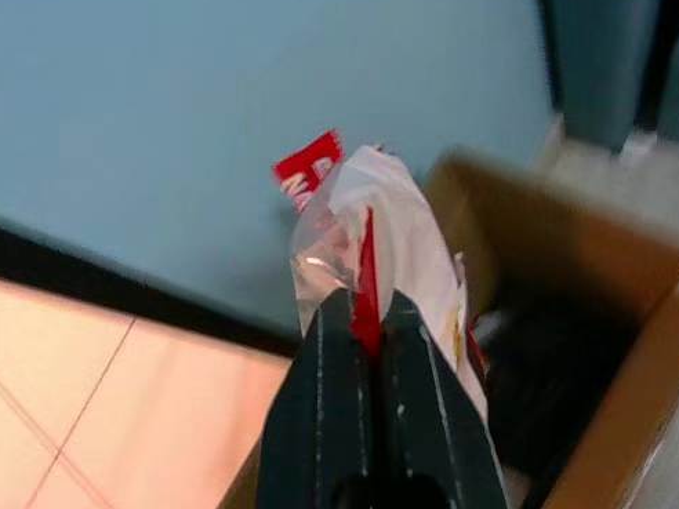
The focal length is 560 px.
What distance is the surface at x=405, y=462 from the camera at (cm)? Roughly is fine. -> 7
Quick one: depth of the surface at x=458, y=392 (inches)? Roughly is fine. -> 3
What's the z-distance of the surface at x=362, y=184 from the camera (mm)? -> 132
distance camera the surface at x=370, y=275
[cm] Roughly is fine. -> 10
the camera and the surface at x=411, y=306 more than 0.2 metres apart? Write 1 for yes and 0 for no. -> 0
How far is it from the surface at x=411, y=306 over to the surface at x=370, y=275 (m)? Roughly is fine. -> 0.01
